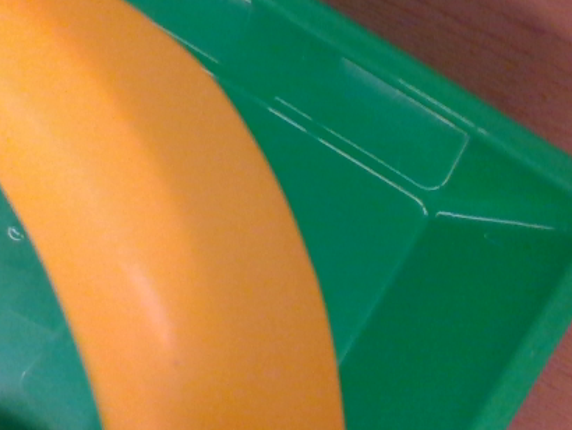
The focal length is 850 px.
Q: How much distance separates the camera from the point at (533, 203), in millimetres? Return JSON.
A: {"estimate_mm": 335}
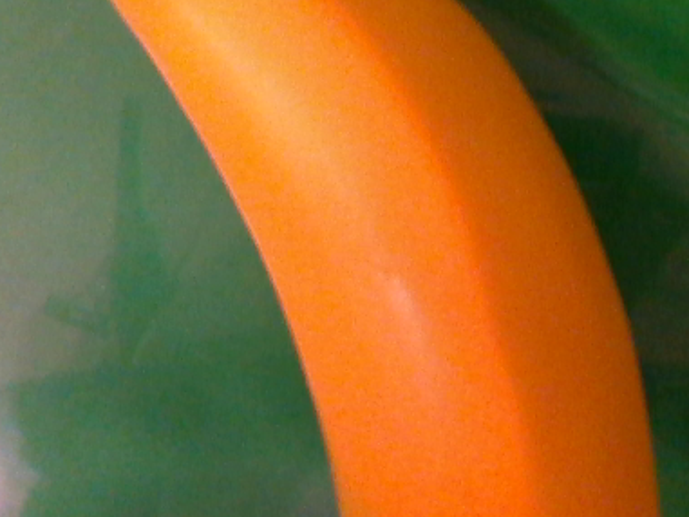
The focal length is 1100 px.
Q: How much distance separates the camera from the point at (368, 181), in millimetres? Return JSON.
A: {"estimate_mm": 109}
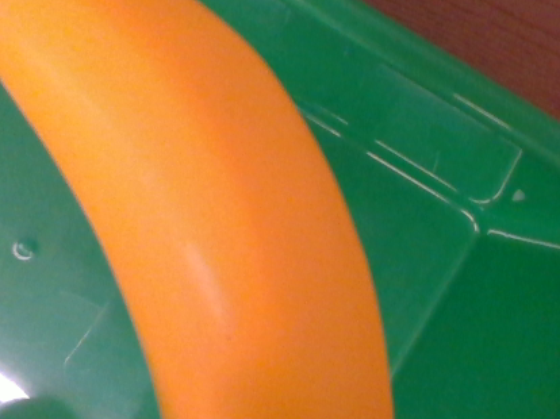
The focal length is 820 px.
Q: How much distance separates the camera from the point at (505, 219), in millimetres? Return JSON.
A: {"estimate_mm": 361}
